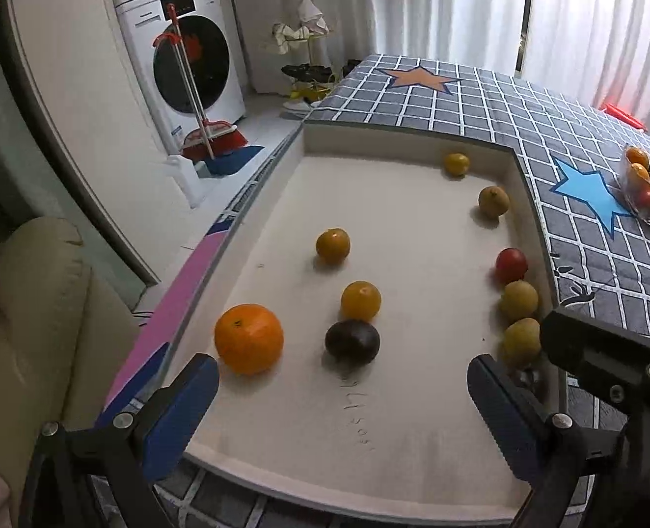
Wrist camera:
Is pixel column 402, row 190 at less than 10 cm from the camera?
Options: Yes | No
No

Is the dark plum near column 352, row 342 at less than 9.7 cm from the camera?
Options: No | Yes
No

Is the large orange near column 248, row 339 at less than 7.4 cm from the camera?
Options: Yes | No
No

